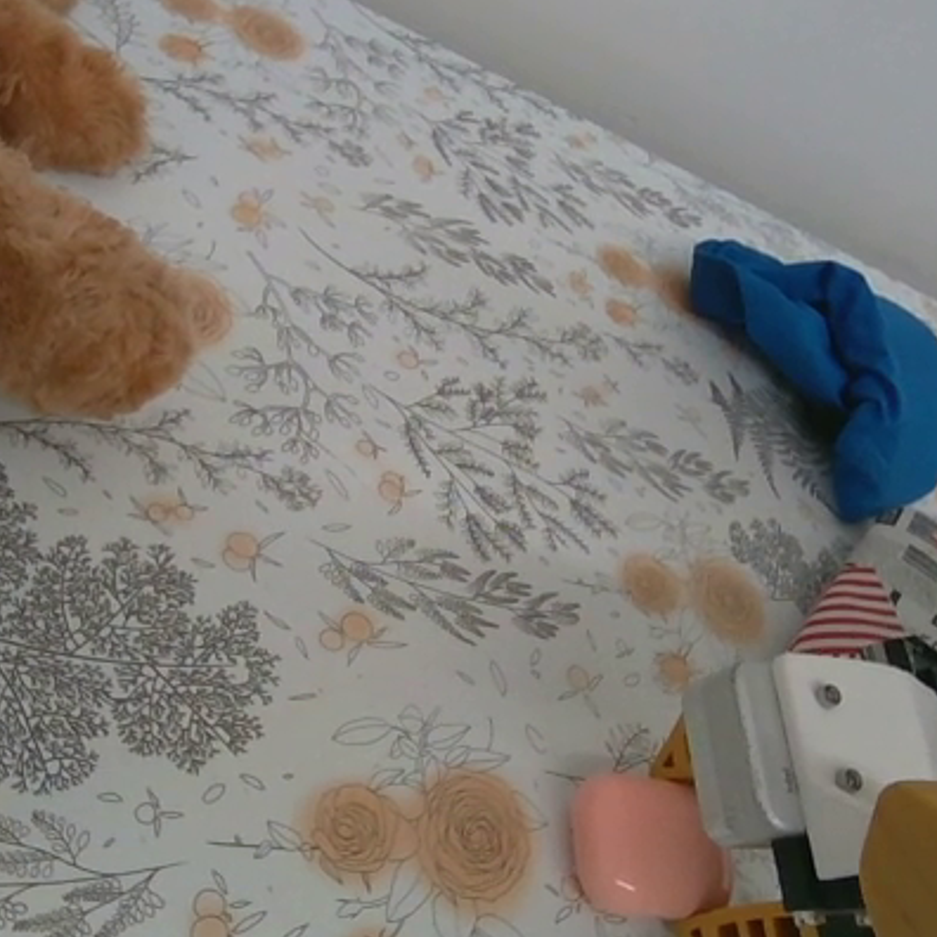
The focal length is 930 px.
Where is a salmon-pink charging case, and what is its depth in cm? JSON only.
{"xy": [649, 860], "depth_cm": 29.9}
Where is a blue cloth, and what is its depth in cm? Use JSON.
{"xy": [855, 351], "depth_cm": 48.2}
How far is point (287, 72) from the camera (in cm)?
46.9
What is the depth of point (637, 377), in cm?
46.3
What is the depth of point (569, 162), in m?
0.543
